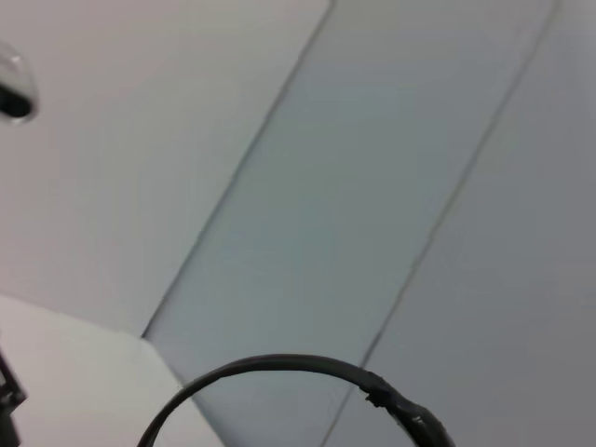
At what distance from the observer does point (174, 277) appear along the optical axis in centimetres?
85.6

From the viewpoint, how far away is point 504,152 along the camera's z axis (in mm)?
552

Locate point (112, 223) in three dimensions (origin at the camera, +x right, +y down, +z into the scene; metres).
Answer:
(-0.262, -0.001, 0.774)

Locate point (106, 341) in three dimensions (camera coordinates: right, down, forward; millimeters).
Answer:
(-265, 156, 761)

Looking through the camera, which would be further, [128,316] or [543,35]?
[128,316]

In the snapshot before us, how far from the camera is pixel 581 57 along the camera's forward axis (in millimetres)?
537

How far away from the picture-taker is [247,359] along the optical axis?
0.68 meters

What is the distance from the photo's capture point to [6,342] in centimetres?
60.3

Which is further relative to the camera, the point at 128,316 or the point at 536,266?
the point at 128,316

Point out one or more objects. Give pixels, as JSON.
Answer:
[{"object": "handle", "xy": [307, 368]}]

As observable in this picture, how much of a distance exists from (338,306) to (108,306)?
0.37 metres

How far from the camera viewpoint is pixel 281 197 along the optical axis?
762 mm

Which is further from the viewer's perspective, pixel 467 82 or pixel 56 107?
pixel 56 107

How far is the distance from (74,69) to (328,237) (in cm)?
36.8

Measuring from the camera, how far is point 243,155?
85.5cm

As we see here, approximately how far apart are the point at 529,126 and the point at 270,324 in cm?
36.4

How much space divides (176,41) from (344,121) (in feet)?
0.80

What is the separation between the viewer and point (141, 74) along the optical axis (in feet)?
2.40
